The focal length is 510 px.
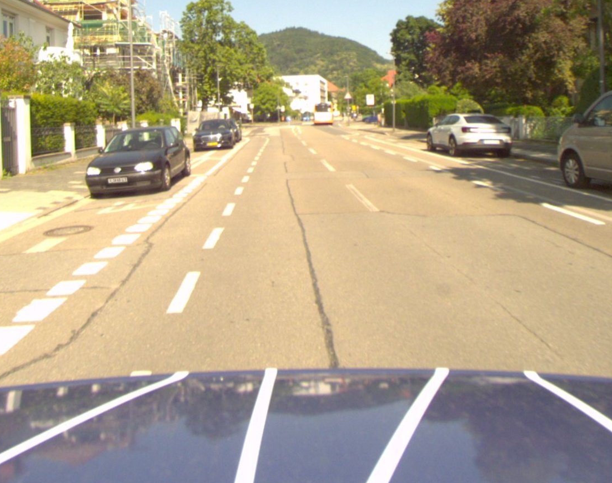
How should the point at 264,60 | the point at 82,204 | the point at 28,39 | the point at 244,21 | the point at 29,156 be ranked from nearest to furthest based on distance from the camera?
1. the point at 82,204
2. the point at 29,156
3. the point at 28,39
4. the point at 244,21
5. the point at 264,60

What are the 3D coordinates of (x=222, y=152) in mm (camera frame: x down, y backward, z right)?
(-4109, -23183, -3961)

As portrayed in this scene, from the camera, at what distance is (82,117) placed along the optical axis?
1816 cm

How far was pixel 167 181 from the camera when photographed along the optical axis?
11092mm

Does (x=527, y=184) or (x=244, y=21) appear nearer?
(x=527, y=184)

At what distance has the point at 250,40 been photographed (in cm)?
6023

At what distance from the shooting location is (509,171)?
47.7 ft

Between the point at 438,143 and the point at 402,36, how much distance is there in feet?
136

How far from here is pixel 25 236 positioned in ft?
26.5

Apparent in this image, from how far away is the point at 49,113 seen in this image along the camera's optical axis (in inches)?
606

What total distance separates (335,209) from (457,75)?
764 inches

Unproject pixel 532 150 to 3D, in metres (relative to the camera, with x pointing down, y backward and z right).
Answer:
(-3.50, -19.68, 8.55)

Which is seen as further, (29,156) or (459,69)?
(459,69)

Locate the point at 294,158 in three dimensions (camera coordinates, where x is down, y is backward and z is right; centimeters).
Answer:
(-319, -1940, -51)

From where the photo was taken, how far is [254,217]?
332 inches

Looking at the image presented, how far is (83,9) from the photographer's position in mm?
38739

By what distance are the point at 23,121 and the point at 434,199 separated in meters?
11.3

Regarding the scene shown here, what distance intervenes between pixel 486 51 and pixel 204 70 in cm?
4451

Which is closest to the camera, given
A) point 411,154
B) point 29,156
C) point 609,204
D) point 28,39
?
point 609,204

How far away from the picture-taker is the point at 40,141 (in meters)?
14.9

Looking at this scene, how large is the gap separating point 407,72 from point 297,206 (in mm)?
51509

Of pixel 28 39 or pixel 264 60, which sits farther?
pixel 264 60

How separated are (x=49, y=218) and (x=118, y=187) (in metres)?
1.49
